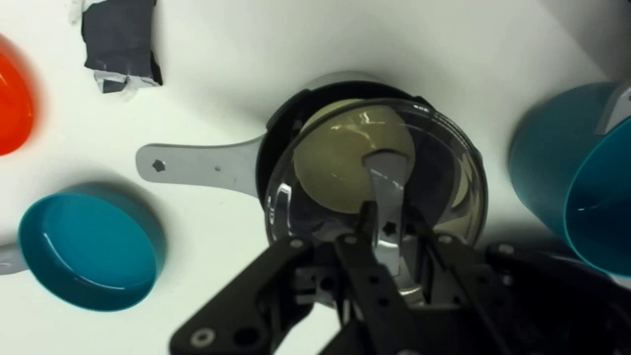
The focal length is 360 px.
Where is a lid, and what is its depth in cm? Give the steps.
Location: (380, 151)
Edges: (287, 147), (481, 231)
Span in pixels = sqrt((481 - 287)**2 + (231 - 147)**2) = 211 px
Actual span ~ 11.3 cm
Distance from the camera = focal length * actual span / span in pixels = 360 * 11.3 / 211 = 19.3 cm
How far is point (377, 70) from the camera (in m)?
0.260
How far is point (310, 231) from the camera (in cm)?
19.3
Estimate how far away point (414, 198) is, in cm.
18.9
